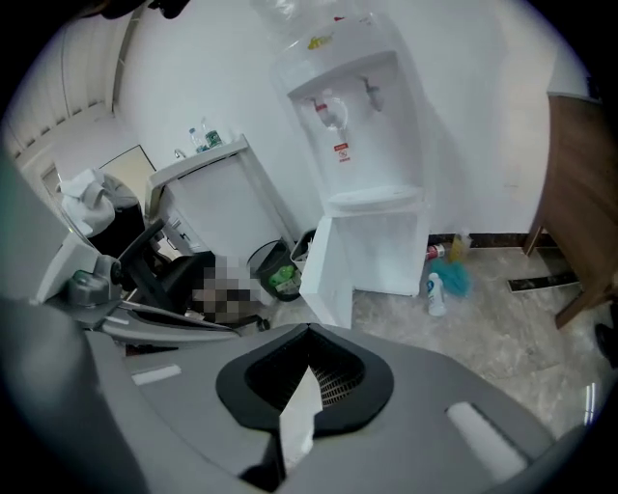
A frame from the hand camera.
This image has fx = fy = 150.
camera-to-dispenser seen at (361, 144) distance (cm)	27.7
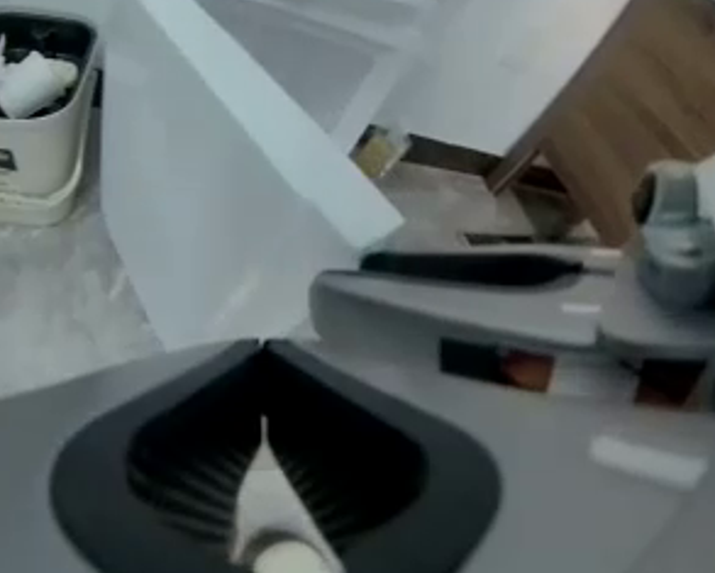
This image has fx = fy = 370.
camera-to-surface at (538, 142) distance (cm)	92.3
